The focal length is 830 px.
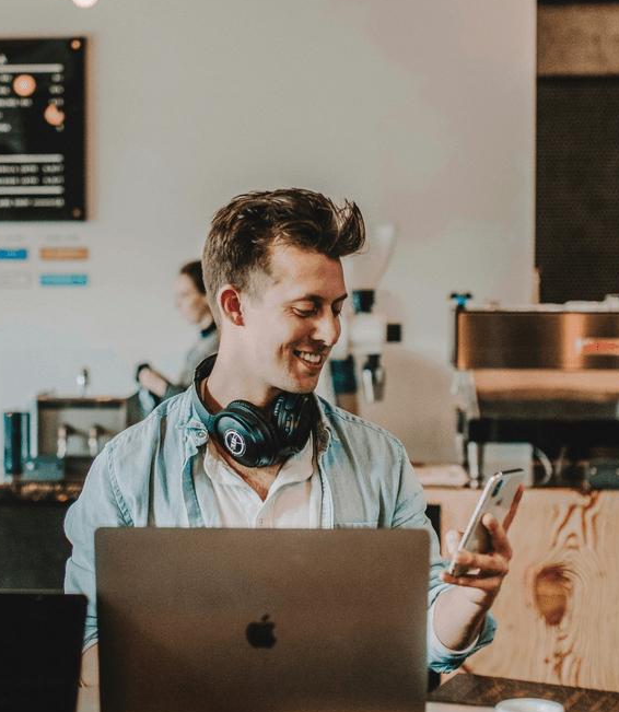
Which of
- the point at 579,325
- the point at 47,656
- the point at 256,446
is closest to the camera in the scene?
the point at 47,656

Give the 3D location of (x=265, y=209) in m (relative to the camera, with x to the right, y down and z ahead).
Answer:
(-0.07, -0.25, 1.41)

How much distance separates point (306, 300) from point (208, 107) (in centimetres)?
192

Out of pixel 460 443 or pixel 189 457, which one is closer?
pixel 189 457

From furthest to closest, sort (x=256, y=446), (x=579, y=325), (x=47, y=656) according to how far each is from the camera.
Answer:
(x=579, y=325) → (x=256, y=446) → (x=47, y=656)

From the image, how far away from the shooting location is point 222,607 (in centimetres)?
89

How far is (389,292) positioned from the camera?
3.04m

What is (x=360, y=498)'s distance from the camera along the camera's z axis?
1.44m

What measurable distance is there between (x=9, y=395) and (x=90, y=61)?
129cm

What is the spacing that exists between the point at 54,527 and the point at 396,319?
1.38 meters

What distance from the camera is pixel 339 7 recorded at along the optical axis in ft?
9.87

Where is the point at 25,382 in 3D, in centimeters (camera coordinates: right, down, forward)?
(-108, 10, 315)

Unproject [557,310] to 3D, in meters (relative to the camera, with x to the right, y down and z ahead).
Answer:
(0.70, -0.13, 2.34)

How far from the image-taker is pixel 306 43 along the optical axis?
119 inches

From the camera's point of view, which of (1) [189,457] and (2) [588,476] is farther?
(2) [588,476]

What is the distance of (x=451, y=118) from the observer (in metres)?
2.99

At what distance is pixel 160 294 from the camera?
3.11m

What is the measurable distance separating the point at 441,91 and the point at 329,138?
434 mm

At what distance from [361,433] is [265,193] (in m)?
0.46

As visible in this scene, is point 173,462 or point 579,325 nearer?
point 173,462

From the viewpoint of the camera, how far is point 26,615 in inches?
33.8

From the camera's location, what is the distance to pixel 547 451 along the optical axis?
249 centimetres

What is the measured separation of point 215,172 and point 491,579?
2.31 meters
